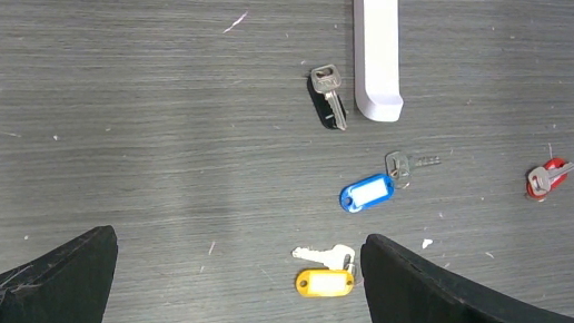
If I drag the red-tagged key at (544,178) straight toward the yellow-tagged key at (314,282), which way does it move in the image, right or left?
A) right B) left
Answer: B
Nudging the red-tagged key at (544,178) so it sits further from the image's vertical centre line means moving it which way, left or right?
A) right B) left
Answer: A
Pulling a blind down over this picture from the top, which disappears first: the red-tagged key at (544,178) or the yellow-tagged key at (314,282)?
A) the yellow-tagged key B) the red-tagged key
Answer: B
